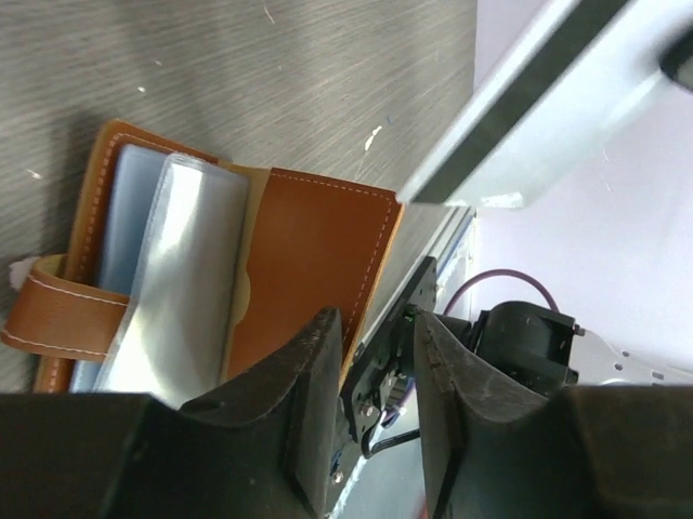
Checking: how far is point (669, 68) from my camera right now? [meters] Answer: approximately 0.101m
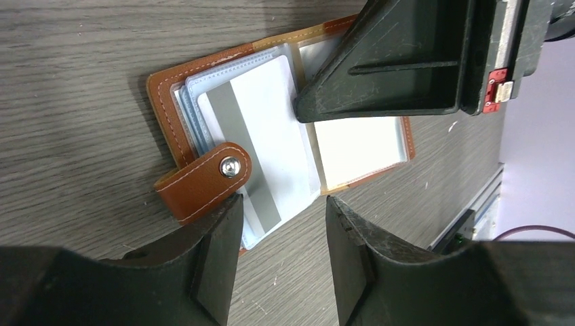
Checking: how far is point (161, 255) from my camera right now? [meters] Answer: approximately 0.072m
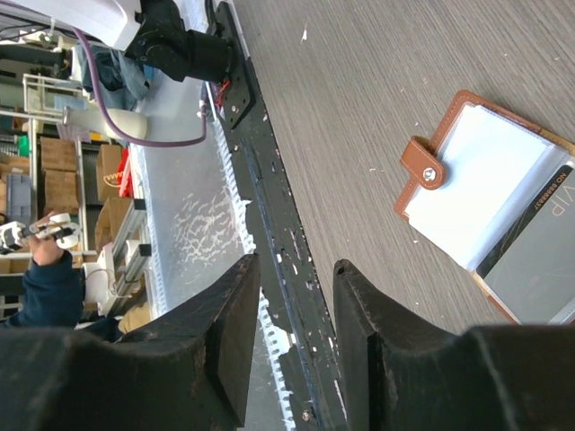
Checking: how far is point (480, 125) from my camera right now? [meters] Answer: approximately 0.248m
